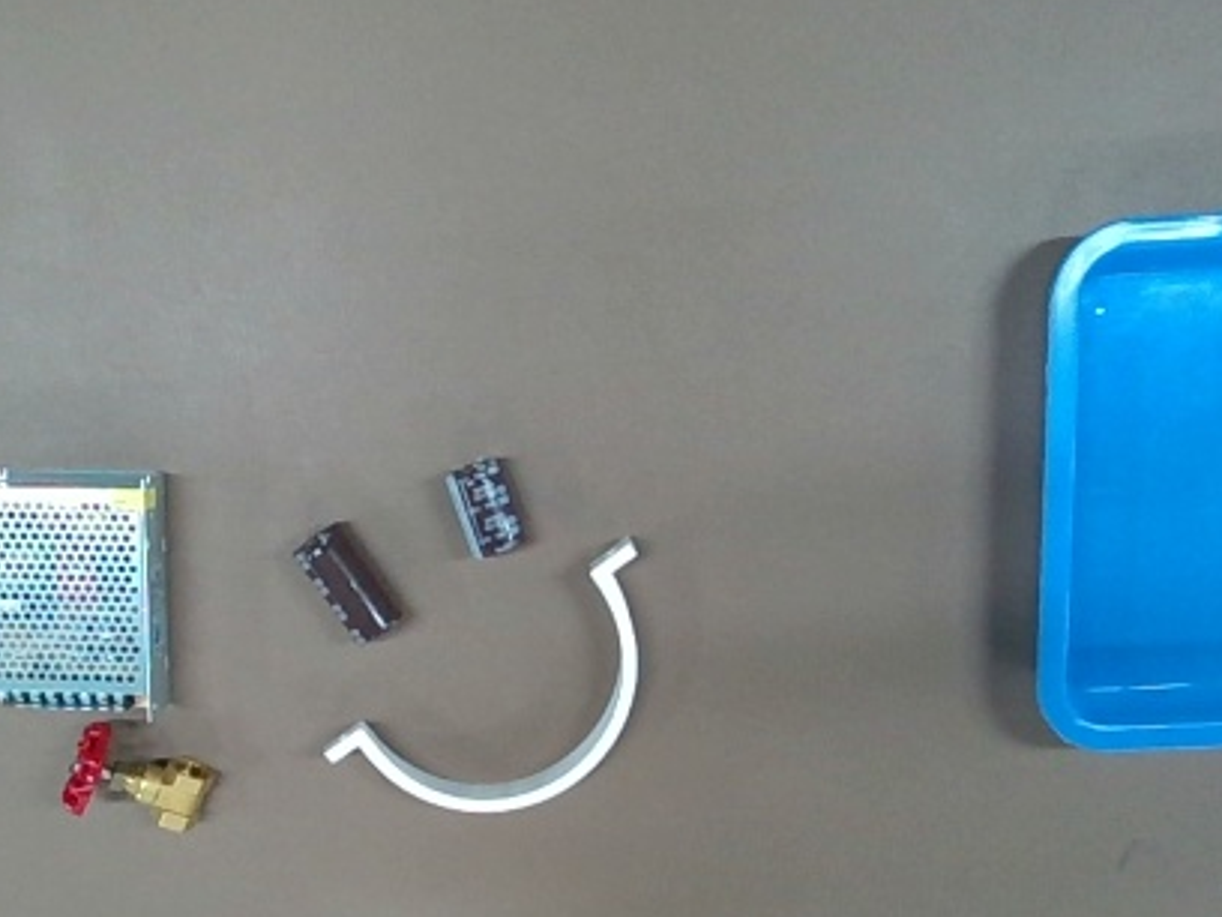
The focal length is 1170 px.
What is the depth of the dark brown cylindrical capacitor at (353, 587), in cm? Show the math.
True size ≈ 6.6 cm
Edge pixels: (314, 532), (387, 635)
Size in pixels = √((387 - 314)² + (635 - 532)²) = 126 px
Distance from the camera = focal length · true size / size in pixels = 1170 · 6.6 / 126 = 61.3 cm
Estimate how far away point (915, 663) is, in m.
0.625
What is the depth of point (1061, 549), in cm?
57.5
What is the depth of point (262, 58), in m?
0.584
